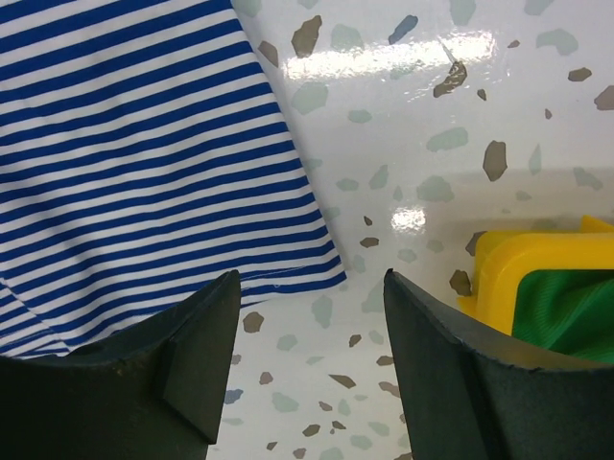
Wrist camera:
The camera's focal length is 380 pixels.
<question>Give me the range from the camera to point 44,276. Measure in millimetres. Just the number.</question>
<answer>229</answer>
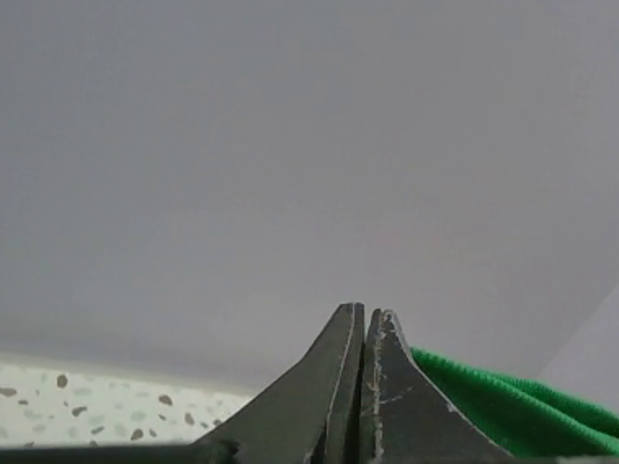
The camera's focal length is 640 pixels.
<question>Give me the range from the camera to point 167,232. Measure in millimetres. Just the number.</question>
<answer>780</answer>
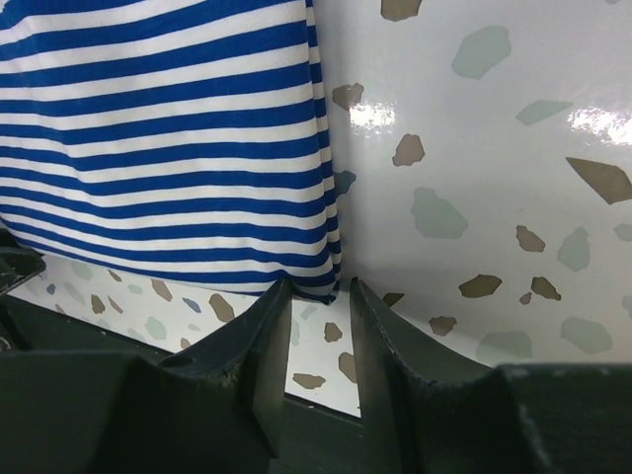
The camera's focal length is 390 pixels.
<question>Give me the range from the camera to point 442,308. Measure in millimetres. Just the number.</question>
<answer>139</answer>
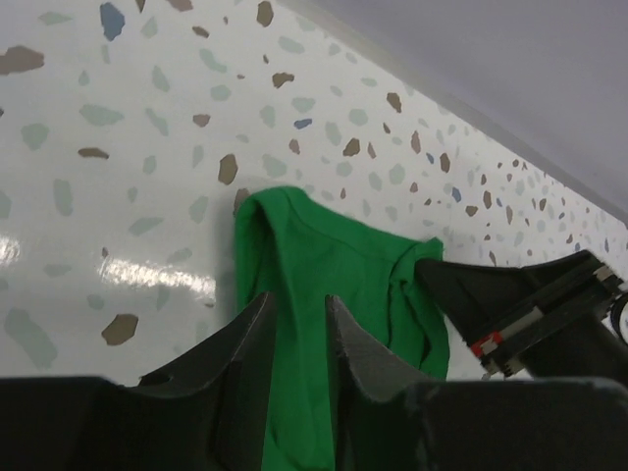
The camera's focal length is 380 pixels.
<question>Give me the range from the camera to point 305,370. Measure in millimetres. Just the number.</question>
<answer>243</answer>
